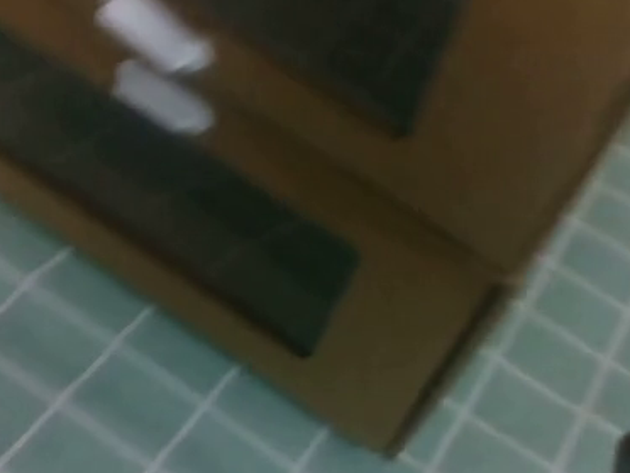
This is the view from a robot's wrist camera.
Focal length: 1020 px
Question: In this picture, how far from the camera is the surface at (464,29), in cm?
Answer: 29.9cm

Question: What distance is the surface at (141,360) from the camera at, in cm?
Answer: 44.9cm

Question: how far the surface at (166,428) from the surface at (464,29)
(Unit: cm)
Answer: 22.0cm

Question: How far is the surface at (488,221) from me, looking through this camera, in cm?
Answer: 33.4cm

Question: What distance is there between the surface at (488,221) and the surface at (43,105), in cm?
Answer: 19.8cm

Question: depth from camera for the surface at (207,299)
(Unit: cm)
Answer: 44.0cm

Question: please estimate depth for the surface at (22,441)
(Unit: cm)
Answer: 40.9cm

